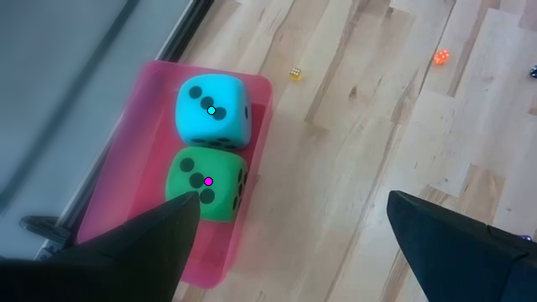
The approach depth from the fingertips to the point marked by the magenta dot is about 174 mm.
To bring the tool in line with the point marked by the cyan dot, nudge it left.
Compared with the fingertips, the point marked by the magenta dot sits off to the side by 79 mm left.
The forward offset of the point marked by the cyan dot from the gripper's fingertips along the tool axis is 221 mm.
